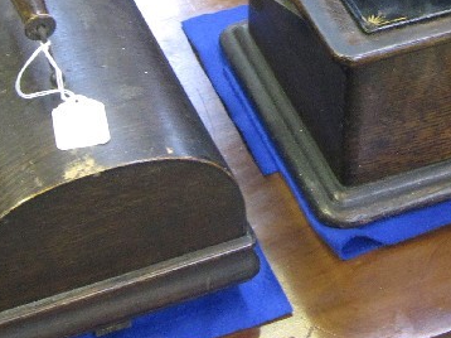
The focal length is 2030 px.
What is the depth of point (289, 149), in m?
1.346
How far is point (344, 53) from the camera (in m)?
1.244
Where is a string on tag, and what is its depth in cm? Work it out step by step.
Pixel: (71, 109)
Edge pixels: (30, 53), (96, 145)
Span in the image = √((96 - 30)² + (145 - 53)²) = 113 px
Physical span ≈ 6.6 cm
Distance = focal length · physical span / span in the image = 2030 · 6.6 / 113 = 118.6 cm
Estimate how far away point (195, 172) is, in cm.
120.2
